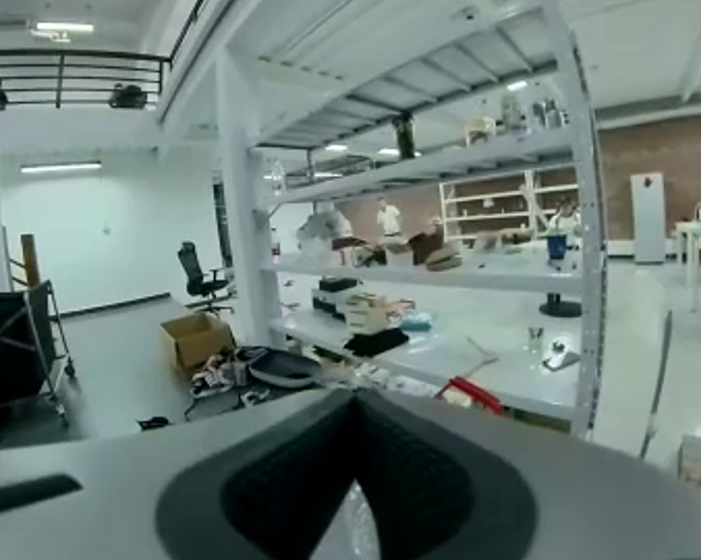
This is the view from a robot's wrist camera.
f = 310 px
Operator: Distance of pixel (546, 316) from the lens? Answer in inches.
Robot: 119.7 in
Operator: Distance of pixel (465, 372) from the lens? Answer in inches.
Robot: 46.8 in
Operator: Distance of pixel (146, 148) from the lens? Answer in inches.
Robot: 181.3 in
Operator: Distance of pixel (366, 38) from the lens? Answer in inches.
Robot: 90.9 in
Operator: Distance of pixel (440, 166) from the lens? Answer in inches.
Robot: 39.3 in
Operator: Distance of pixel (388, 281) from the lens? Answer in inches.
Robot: 51.4 in
